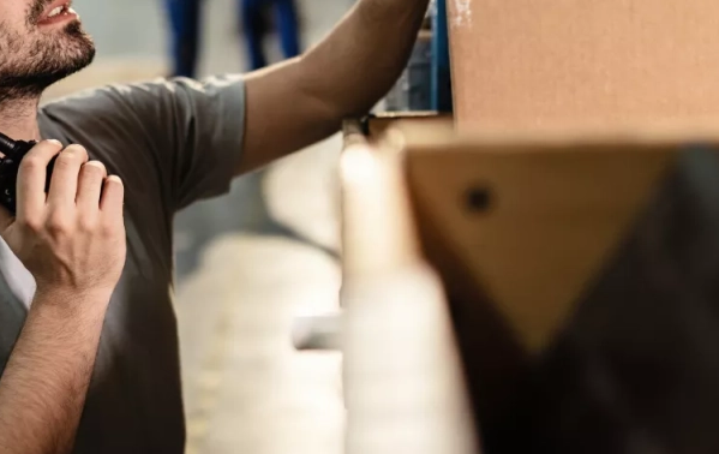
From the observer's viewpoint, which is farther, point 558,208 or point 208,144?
point 208,144

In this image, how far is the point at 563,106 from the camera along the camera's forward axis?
46.2 inches

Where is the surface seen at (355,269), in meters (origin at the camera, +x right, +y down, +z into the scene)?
(0.00, 0.03, 0.70)

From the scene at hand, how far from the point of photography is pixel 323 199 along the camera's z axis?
6.85m

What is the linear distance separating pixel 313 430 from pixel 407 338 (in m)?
3.67

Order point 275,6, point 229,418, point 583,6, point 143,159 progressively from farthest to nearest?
point 275,6
point 229,418
point 143,159
point 583,6

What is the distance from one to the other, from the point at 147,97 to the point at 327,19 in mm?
10215

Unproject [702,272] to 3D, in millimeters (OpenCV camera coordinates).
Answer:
(204, 27, 655)

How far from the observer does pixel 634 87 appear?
1146 millimetres

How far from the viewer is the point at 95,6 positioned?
44.8 feet

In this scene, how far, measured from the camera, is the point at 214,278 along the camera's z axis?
564 centimetres

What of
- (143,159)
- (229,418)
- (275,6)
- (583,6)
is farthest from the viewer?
(275,6)

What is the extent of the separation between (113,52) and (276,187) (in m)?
4.59

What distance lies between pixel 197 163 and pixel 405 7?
522 mm

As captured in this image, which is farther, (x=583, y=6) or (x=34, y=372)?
(x=34, y=372)

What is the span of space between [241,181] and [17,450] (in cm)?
591

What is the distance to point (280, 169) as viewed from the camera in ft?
24.4

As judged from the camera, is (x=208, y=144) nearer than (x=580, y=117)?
No

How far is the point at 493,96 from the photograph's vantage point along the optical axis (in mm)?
1183

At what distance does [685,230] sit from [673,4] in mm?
529

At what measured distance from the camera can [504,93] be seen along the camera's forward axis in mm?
1181

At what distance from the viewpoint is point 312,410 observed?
14.4 feet

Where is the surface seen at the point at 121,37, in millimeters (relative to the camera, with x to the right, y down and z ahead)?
(-2559, -2035, 11671)
